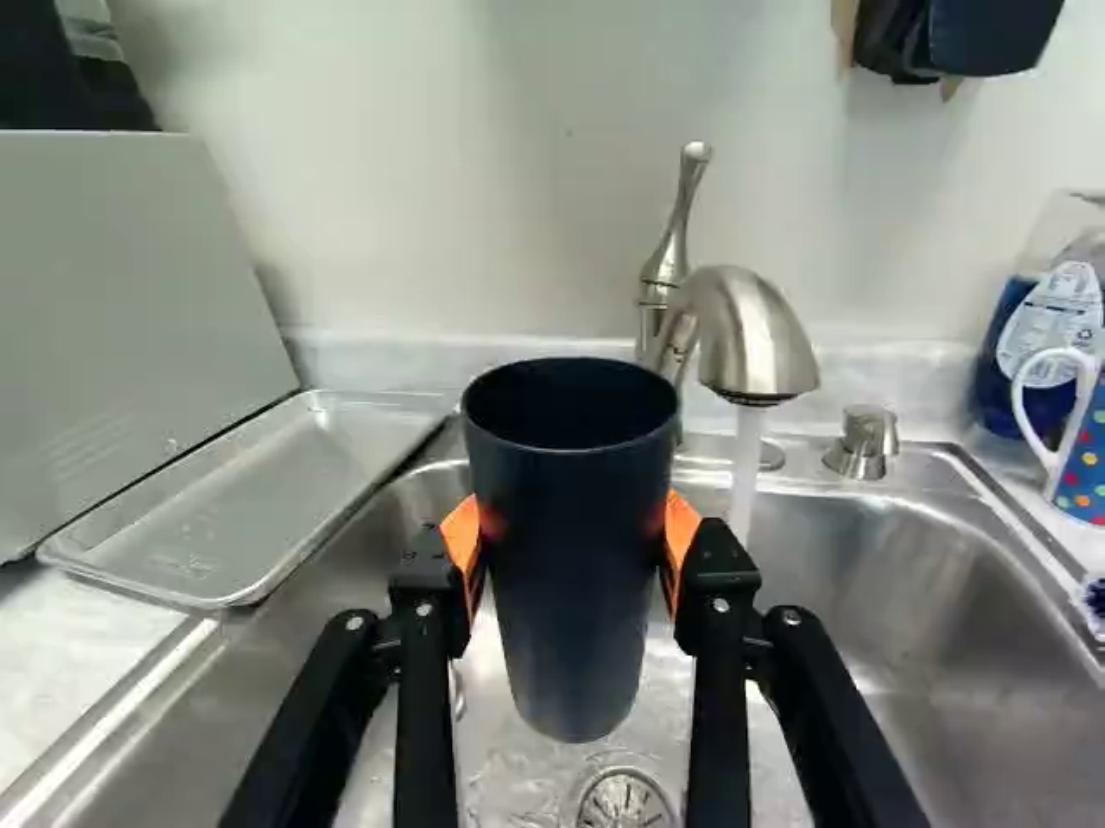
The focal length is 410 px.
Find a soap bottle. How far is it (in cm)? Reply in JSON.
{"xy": [1029, 302], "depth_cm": 34.9}
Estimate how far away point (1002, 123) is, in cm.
33.9
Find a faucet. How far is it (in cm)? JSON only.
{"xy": [757, 361], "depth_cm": 18.1}
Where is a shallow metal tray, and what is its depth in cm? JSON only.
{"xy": [204, 535], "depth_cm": 36.3}
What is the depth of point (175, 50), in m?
0.44
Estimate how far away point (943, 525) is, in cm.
34.4
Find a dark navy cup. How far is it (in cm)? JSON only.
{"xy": [596, 526], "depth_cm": 12.0}
